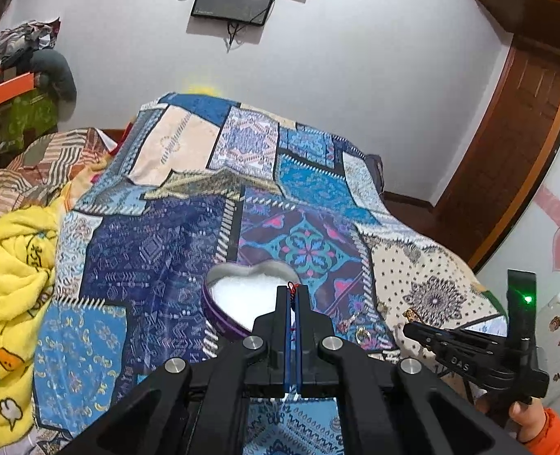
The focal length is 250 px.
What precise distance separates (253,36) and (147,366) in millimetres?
1456

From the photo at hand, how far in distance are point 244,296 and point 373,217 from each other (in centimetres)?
46.7

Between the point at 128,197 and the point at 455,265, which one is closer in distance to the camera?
the point at 128,197

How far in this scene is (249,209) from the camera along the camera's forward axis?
1.164 feet

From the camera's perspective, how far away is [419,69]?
4.125 ft

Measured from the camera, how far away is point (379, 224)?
0.572 meters

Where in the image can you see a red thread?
[291,289]

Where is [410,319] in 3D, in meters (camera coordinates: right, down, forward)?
(0.186, 0.132, 0.307)

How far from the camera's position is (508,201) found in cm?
123.9

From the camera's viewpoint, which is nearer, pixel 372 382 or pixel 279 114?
pixel 372 382

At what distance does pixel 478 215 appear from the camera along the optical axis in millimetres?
1514

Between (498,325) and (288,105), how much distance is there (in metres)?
1.456

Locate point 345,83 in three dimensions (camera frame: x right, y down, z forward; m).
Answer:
(0.390, -0.884, 1.317)

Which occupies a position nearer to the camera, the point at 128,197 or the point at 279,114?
the point at 128,197

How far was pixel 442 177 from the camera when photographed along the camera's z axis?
193.0 cm

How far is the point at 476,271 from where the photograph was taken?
3.416 ft

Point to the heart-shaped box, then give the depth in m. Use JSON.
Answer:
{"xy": [235, 293], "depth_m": 0.230}

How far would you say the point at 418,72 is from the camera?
50.25 inches

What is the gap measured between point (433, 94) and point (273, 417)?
201.3cm
